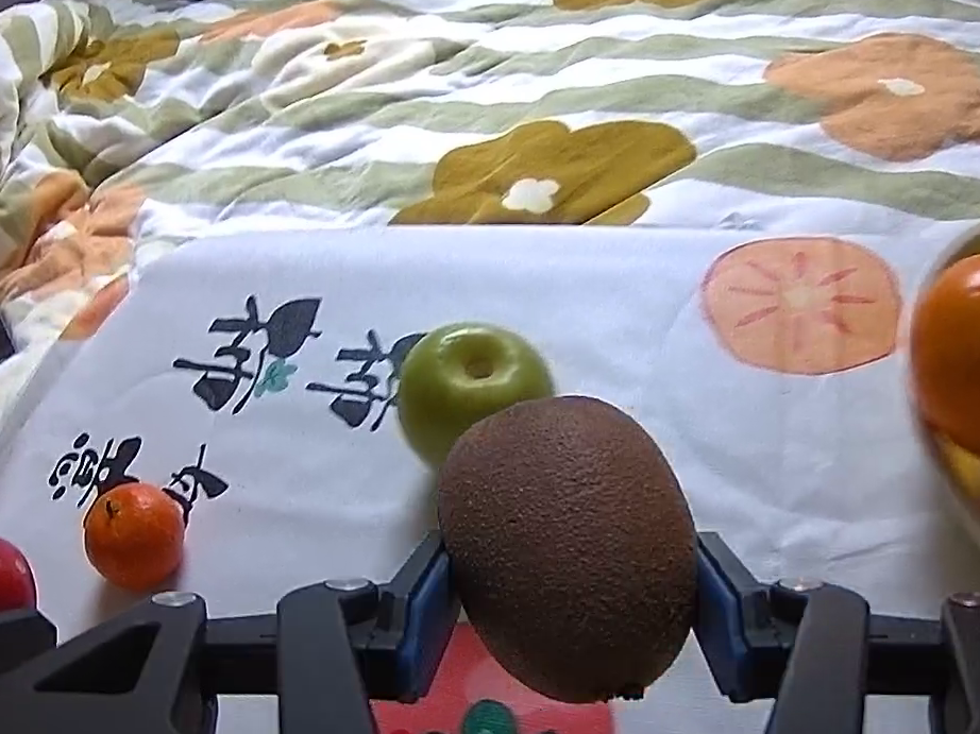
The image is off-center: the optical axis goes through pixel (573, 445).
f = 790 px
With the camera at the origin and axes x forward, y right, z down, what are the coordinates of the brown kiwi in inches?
4.7, 0.0, 1.0
